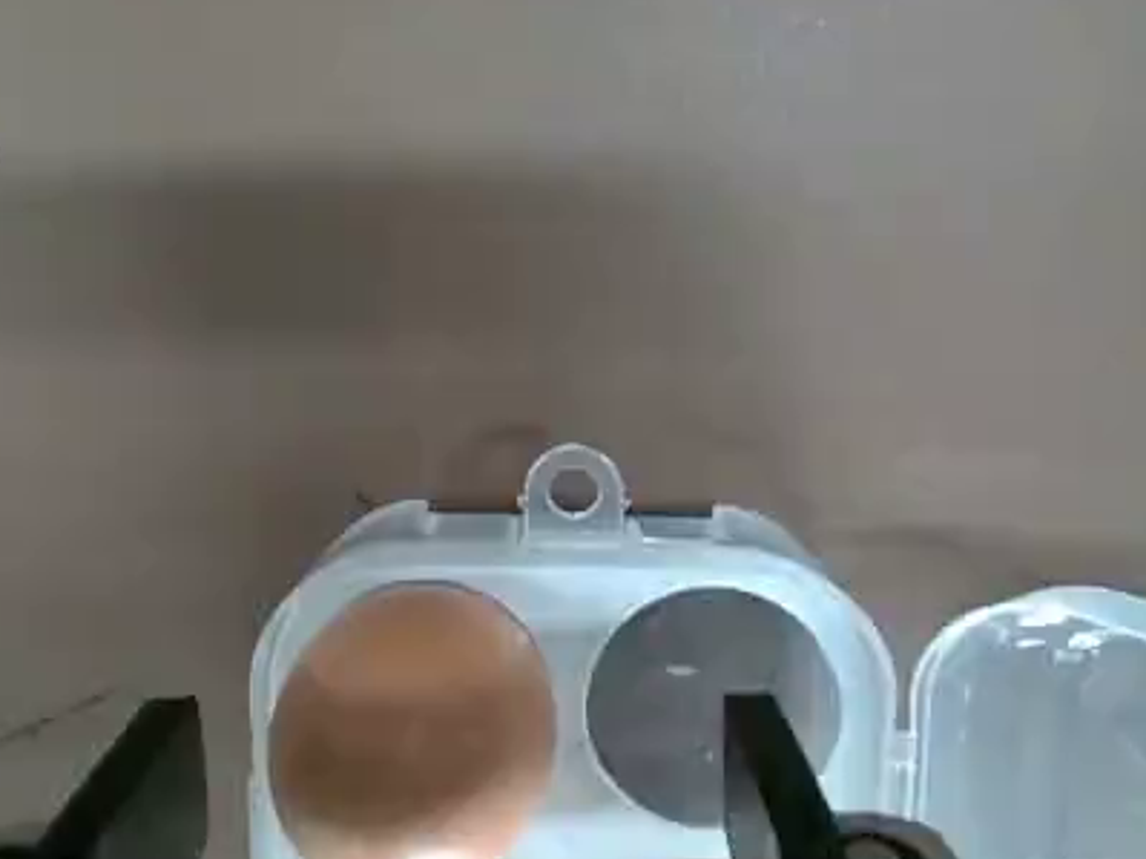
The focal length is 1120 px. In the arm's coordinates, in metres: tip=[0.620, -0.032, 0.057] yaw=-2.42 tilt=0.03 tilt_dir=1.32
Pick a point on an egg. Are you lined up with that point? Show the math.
Egg: at (417, 742)
Where the gripper would land: (473, 711)
Gap right in the picture: about -0.007 m
Gap up in the picture: about -0.003 m
Picture right, in the arm's axes = (cos(yaw), sin(yaw)) = (cos(-2.42), sin(-2.42)) = (-0.751, -0.661)
Picture up, in the arm's axes = (-sin(yaw), cos(yaw)) = (0.661, -0.751)
Move = gap right * picture right + gap up * picture up = -0.007 * (-0.751, -0.661) + (-0.003) * (0.661, -0.751) = (0.003, 0.007) m
Target = tip + move = (0.620, -0.032) + (0.003, 0.007) = (0.623, -0.025) m
Length of the move = sqrt(0.003^2 + 0.007^2) = 0.008 m
Lined up (within 0.02 m)? 0.008 < 0.02, so yes
